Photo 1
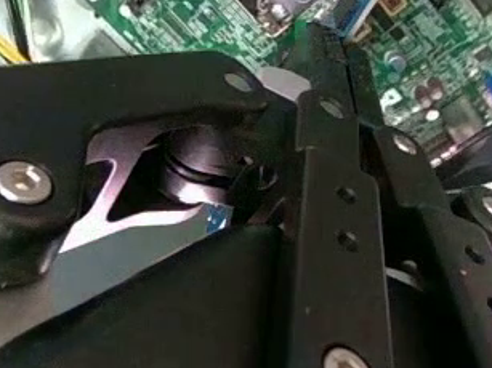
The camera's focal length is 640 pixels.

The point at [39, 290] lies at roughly 7.9 centimetres from the camera.
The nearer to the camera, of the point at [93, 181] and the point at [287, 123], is the point at [93, 181].
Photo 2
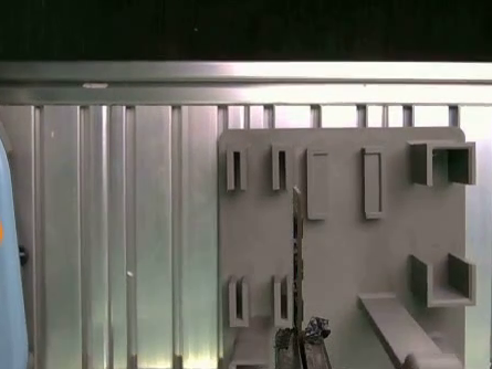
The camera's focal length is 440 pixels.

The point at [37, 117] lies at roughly 38.5 centimetres from the camera.
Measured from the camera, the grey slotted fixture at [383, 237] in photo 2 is 36.7 centimetres away.
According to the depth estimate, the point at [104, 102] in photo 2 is 37.8 centimetres from the camera.
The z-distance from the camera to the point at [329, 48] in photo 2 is 115.1 centimetres.
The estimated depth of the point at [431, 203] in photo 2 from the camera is 36.3 centimetres.
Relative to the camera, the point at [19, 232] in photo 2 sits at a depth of 38.8 centimetres.
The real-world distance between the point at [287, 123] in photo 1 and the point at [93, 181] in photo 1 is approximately 3.9 centimetres.
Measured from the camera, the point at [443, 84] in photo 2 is 36.4 centimetres away.
